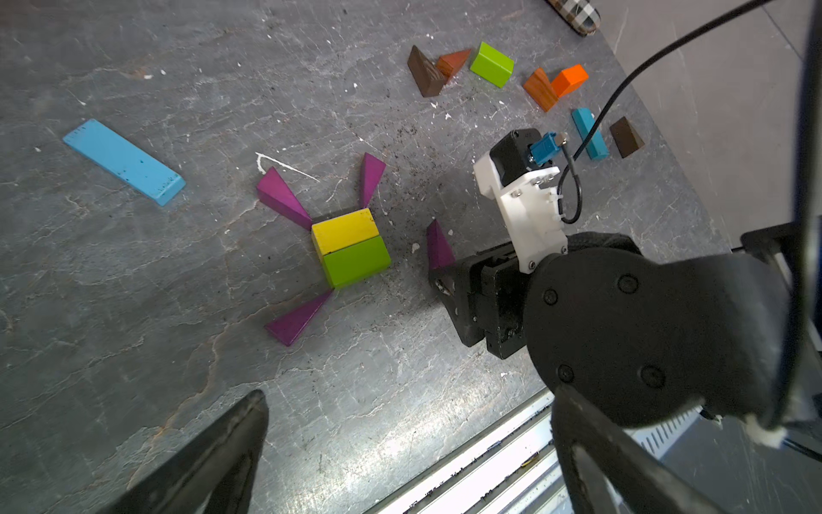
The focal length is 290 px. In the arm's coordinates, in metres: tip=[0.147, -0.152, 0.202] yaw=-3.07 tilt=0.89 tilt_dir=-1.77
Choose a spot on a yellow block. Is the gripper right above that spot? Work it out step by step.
Yellow block: at (349, 229)
Going straight down, the gripper lands at: (344, 382)
Error right in the image ≈ -0.009 m
Error up in the image ≈ 0.129 m
Image right, in the arm's axes = (cos(yaw), sin(yaw)) = (cos(-3.07), sin(-3.07)) = (-0.997, -0.072)
Image up, in the arm's axes = (-sin(yaw), cos(yaw)) = (0.072, -0.997)
Move = error right * image right + error up * image up = -0.009 * (-0.997, -0.072) + 0.129 * (0.072, -0.997) = (0.018, -0.128) m
New position = tip + move = (0.147, -0.152) + (0.018, -0.128) = (0.165, -0.280) m
Length of the move = sqrt(0.018^2 + (-0.128)^2) = 0.129 m
Lined up (within 0.02 m)? 0.129 >= 0.02, so no
